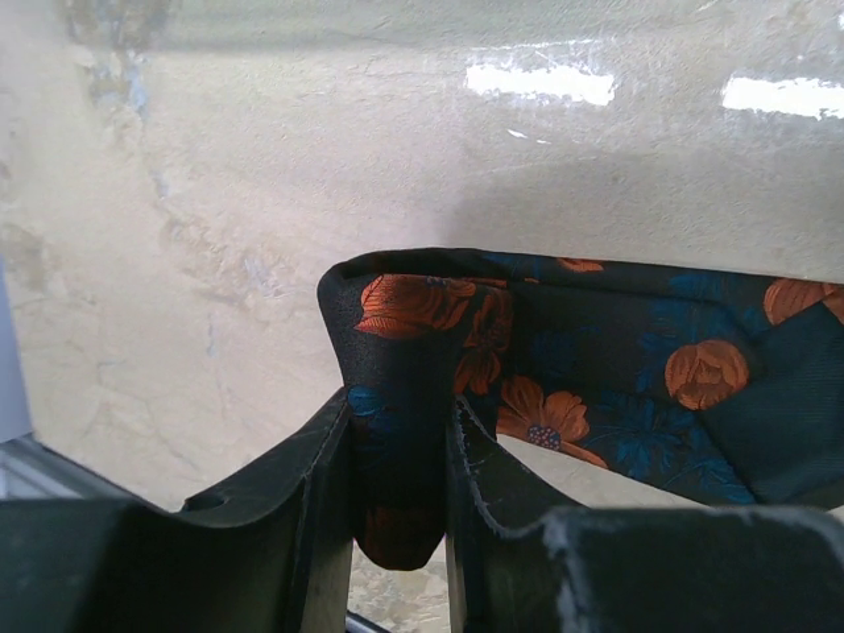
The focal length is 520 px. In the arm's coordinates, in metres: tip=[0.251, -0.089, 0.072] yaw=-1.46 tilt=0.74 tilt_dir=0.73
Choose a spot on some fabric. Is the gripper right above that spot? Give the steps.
Fabric: pixel (693, 383)
Going straight down, the gripper lands at: (481, 347)
Offset right in the image: about 0.076 m
Offset up in the image: about 0.003 m
Image right, in the arm's axes = (cos(yaw), sin(yaw)) = (cos(-1.46), sin(-1.46)) = (0.111, -0.994)
Image up, in the arm's axes = (-sin(yaw), cos(yaw)) = (0.994, 0.111)
Move = offset right * image right + offset up * image up = 0.076 * (0.111, -0.994) + 0.003 * (0.994, 0.111) = (0.011, -0.075) m
Goal = tip + move = (0.251, -0.089) + (0.011, -0.075) = (0.262, -0.164) m
Distance to move = sqrt(0.011^2 + (-0.075)^2) = 0.076 m
Lined up (within 0.02 m)? 0.076 >= 0.02, so no
